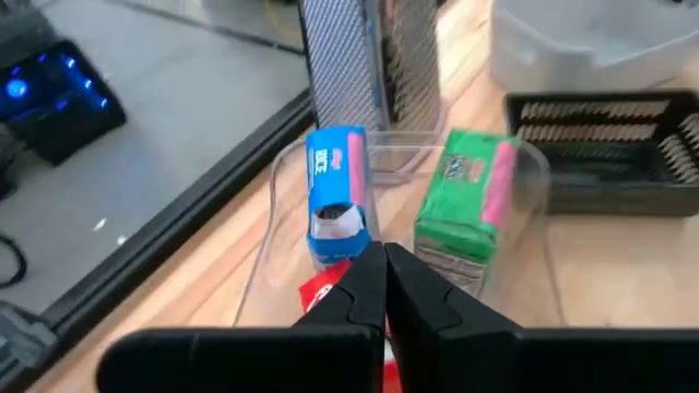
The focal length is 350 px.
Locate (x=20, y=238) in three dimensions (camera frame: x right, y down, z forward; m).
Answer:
(-1.467, 0.172, 1.546)

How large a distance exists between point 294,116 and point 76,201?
1.761 m

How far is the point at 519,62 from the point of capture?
37.1 centimetres

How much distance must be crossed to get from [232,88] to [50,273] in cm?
128.3

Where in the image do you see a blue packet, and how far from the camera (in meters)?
(333, 190), 0.176 meters

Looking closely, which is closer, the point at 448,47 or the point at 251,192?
the point at 251,192

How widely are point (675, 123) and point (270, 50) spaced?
7.750 feet

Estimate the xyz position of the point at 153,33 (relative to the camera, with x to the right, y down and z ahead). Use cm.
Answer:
(-156.4, -130.8, 275.2)

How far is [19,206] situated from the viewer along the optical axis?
166.9cm

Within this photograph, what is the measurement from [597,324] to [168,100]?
7.772 ft

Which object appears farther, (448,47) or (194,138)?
(194,138)

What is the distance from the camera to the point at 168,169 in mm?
1731

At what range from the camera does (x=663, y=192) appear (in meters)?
0.248

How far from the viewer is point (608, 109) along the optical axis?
12.44 inches

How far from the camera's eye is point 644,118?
0.316 meters

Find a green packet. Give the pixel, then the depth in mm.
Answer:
(464, 202), 168 mm

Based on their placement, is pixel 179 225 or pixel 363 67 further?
pixel 179 225

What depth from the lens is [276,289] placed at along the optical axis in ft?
0.962

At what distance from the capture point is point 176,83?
2.234 m
